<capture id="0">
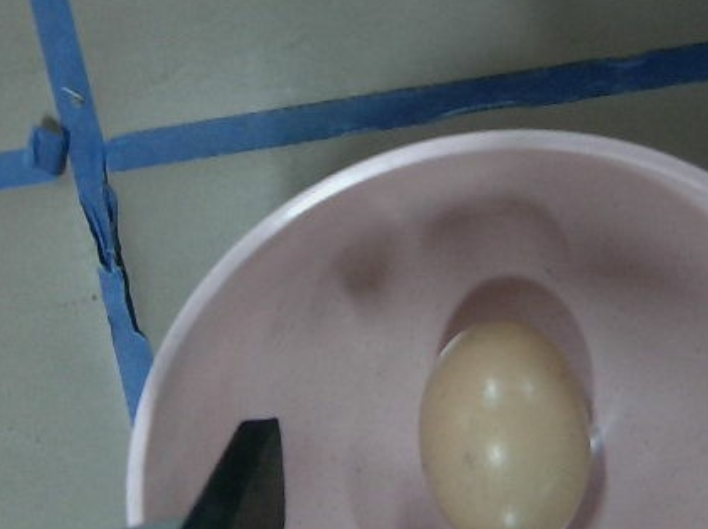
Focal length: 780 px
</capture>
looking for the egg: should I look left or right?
Right

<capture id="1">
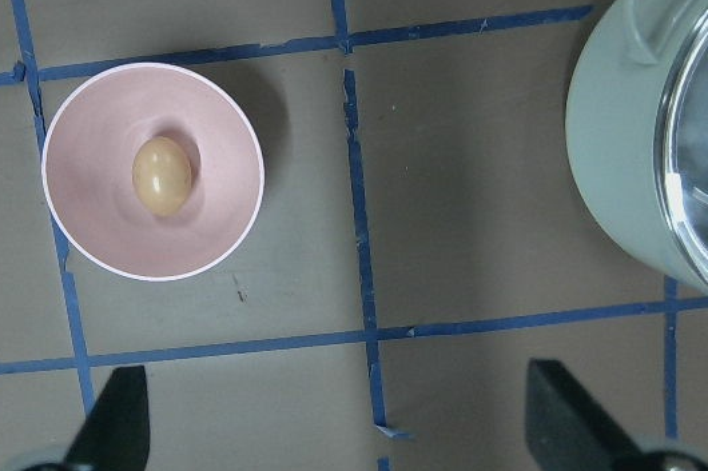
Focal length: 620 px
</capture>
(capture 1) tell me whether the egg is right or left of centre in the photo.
Left

